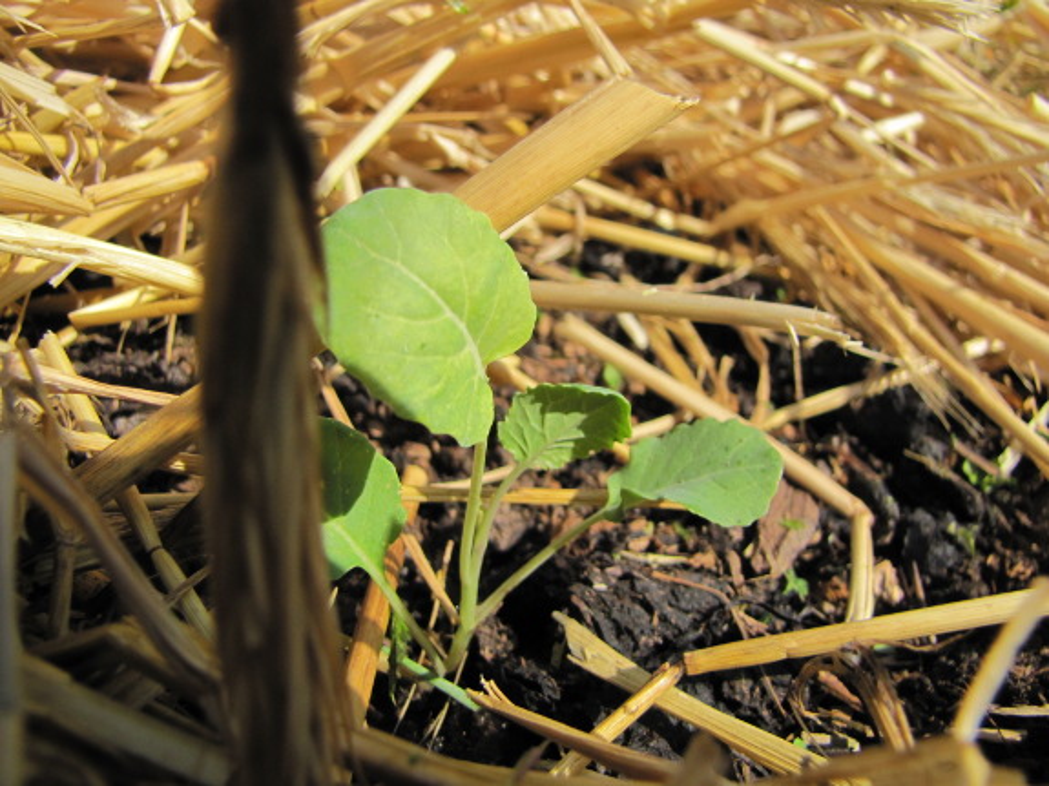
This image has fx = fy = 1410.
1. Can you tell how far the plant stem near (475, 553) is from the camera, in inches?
Depth: 8.6 in.
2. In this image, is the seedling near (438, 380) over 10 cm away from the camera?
Yes.
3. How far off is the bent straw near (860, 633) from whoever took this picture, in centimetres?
22.1 cm or so.
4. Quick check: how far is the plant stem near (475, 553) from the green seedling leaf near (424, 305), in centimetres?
Roughly 4.2 cm in a straight line.
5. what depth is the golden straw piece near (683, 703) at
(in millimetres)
About 216 mm.
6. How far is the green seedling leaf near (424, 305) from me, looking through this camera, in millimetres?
Its depth is about 199 mm.
